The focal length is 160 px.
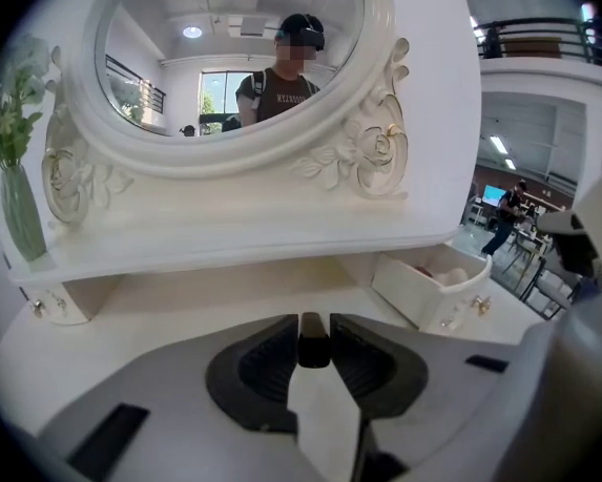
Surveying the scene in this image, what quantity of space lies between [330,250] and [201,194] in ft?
0.594

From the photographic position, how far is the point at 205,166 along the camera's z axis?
16.3 centimetres

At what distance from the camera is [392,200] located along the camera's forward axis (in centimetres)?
27.2

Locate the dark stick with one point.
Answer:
[312,344]

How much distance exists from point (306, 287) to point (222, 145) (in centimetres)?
20.5

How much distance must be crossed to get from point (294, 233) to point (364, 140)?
0.182m

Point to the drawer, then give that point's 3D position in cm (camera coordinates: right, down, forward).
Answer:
(436, 290), at (11.4, 4.3, 10.4)

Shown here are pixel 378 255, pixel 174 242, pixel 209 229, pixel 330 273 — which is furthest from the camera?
pixel 330 273

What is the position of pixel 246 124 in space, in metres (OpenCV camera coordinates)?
(-0.069, -0.141, 0.161)

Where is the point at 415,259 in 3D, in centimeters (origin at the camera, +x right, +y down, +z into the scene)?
(18.1, 3.2, 21.4)

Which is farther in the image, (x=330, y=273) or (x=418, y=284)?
(x=330, y=273)

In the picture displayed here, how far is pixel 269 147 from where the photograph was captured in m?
0.173

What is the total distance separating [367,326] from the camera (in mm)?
80

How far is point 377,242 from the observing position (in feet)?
0.461

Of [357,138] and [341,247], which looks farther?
[357,138]

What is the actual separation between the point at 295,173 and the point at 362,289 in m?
0.187

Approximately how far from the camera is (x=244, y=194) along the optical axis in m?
0.206

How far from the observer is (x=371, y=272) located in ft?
0.661

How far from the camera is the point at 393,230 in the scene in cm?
16.4
